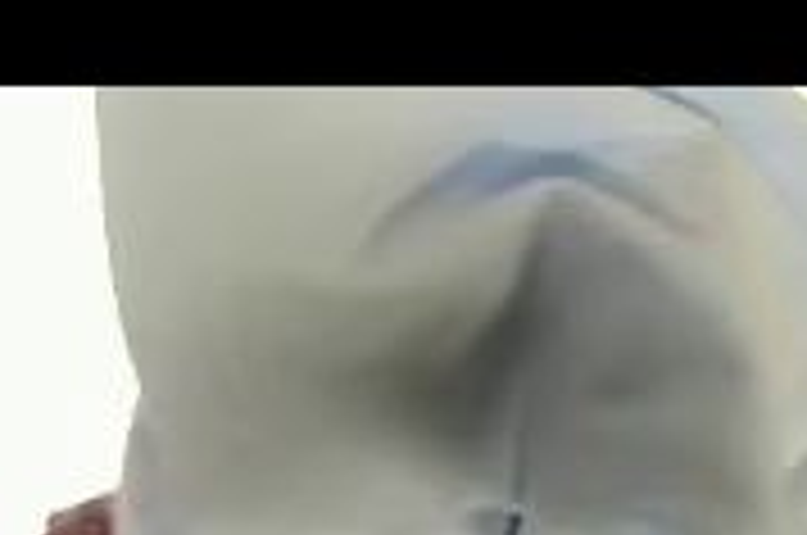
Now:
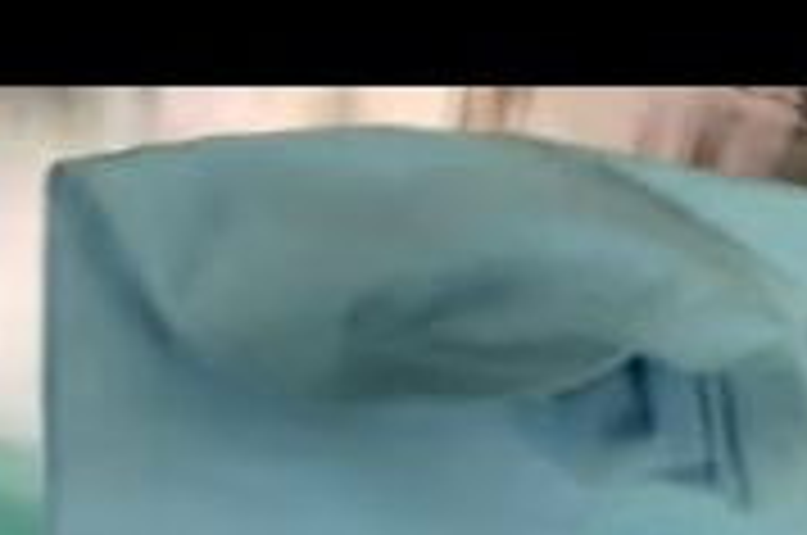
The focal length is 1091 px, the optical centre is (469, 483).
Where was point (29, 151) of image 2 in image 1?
out of view
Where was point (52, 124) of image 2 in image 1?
out of view
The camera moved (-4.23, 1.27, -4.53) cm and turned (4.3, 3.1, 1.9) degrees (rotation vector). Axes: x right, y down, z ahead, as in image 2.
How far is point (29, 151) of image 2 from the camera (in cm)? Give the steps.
Match in image 1: out of view, so can't triangulate
Estimated depth ≈ 24.6 cm
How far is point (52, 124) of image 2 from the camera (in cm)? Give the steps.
Match in image 1: out of view, so can't triangulate
Estimated depth ≈ 24.6 cm
